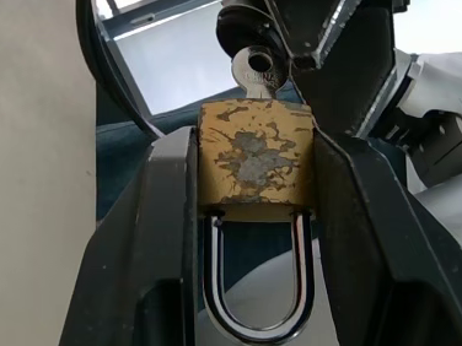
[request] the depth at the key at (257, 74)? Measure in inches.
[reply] Approximately 4.3 inches
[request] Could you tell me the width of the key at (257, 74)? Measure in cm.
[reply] Approximately 1.2 centimeters
